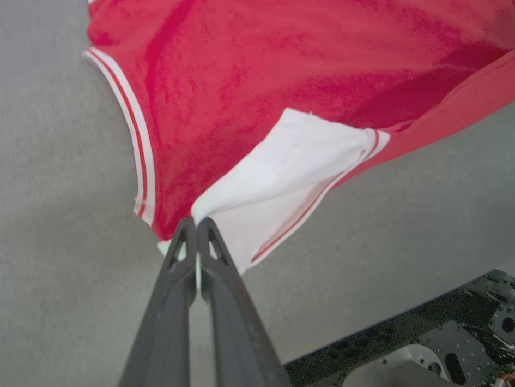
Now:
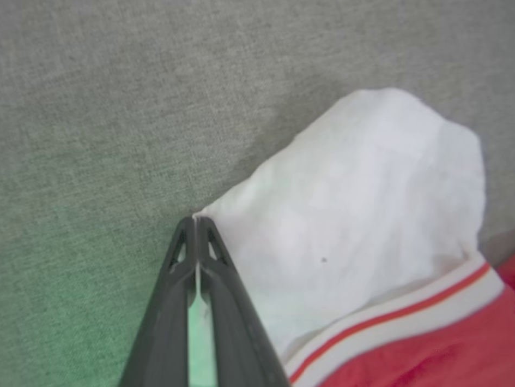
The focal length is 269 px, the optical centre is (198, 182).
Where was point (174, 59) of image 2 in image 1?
out of view
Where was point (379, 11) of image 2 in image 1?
out of view
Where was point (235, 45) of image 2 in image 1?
out of view
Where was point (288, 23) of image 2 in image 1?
out of view
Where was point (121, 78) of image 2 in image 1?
out of view
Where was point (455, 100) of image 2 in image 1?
out of view
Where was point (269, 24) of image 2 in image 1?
out of view
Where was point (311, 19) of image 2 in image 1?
out of view
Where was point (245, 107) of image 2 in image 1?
out of view
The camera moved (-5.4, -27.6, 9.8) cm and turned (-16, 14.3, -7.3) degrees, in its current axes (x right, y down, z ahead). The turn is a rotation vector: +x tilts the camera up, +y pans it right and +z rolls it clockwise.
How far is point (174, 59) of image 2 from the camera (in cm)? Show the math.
In image 1: out of view, so can't triangulate
Depth by eye ~ 12.0 cm
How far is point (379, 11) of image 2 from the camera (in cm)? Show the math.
In image 1: out of view, so can't triangulate
Depth by eye ~ 14.0 cm
